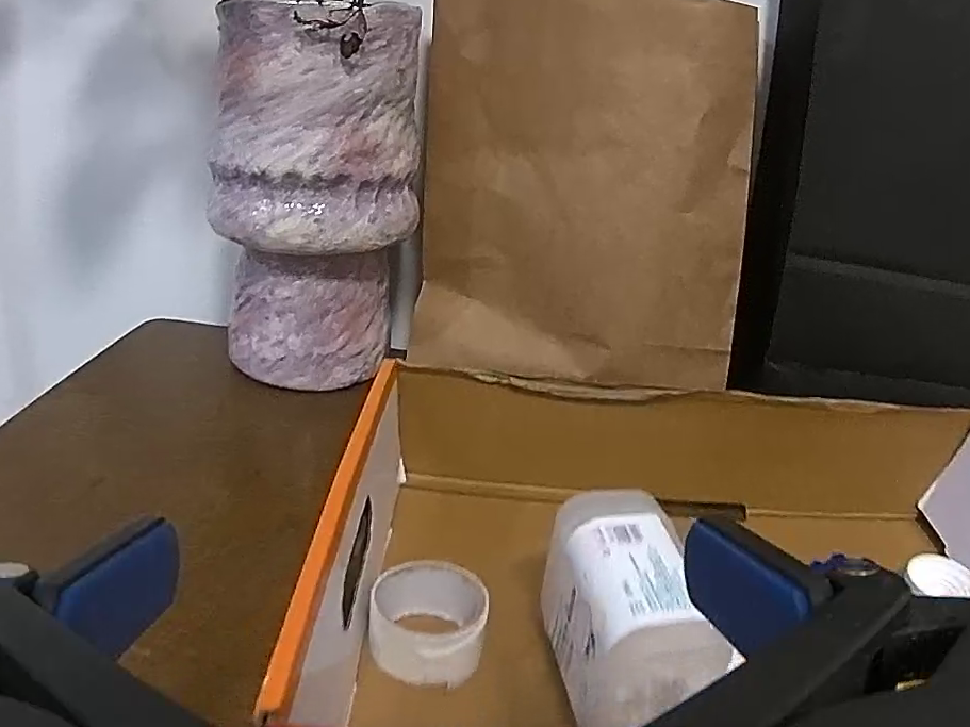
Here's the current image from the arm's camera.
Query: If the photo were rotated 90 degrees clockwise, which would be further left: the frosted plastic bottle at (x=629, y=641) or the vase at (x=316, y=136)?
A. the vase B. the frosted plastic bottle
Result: B
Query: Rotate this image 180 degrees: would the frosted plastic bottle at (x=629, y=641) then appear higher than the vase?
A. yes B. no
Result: A
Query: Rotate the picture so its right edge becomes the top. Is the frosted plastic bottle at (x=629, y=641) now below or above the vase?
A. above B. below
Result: A
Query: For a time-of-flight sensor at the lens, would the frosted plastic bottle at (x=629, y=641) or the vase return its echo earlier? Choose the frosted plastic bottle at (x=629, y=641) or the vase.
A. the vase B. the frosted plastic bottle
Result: B
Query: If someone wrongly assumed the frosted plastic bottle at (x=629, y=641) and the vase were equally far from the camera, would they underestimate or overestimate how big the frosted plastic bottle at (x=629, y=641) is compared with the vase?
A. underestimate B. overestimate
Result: B
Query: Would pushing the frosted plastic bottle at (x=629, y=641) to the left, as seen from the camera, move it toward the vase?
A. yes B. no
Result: A
